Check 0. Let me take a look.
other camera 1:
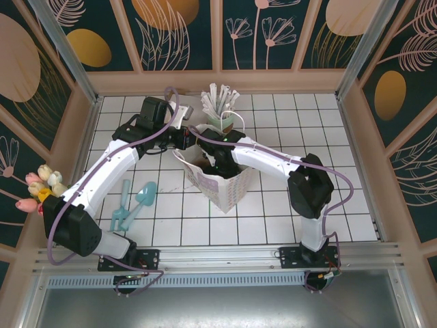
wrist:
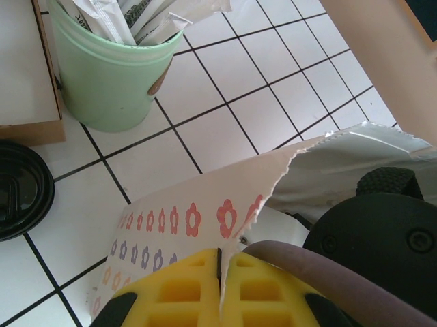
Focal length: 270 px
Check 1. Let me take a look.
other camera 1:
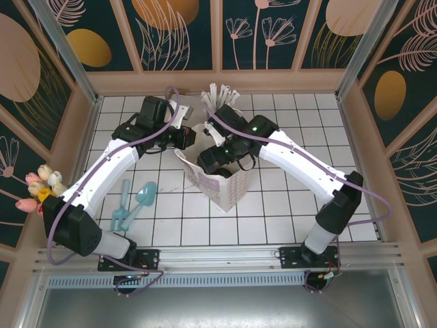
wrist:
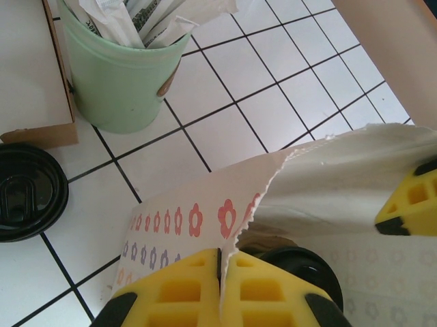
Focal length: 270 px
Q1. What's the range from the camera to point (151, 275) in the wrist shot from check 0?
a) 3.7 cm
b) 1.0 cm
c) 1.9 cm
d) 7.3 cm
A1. d)

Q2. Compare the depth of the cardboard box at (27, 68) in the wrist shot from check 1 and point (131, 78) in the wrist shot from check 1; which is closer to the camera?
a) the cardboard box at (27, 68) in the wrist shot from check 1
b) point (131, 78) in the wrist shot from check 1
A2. b)

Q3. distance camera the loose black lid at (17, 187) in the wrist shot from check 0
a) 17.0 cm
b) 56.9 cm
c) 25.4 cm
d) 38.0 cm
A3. c)

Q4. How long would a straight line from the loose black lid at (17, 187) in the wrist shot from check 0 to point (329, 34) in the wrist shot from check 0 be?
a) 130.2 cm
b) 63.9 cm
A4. b)

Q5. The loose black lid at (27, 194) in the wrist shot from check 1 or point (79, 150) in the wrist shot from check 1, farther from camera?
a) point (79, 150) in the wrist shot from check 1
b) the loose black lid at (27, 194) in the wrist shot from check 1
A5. a)

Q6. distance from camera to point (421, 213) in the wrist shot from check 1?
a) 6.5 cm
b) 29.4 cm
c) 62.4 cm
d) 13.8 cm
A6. d)

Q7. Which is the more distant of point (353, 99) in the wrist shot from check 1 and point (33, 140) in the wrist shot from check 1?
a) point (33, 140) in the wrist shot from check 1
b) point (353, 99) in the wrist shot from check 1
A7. b)

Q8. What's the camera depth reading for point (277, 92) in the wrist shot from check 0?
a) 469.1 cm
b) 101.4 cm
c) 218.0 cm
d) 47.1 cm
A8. d)

